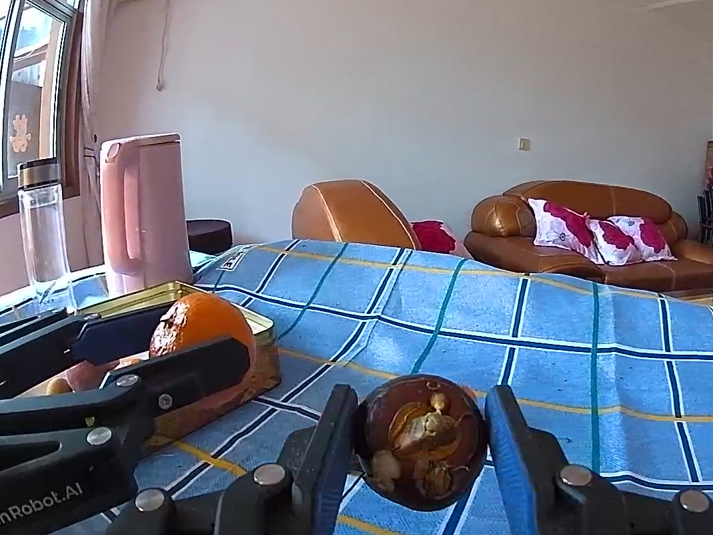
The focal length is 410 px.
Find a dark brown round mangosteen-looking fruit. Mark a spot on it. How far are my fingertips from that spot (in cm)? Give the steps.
Where the fingertips would meet: pixel (421, 403), depth ≈ 12.9 cm
Dark brown round mangosteen-looking fruit: pixel (424, 452), depth ≈ 10.1 cm
Ahead = object depth - fingertip depth = 10.1 - 12.9 = -2.8 cm
Right of the fingertips ≈ 0.1 cm
Down from the fingertips ≈ 0.6 cm
Distance = sqrt(ahead^2 + right^2 + down^2) = sqrt((-2.8)^2 + 0.1^2 + 0.6^2) = 2.9 cm
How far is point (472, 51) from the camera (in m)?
2.508
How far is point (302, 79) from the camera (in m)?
2.254
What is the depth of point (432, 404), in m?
0.110
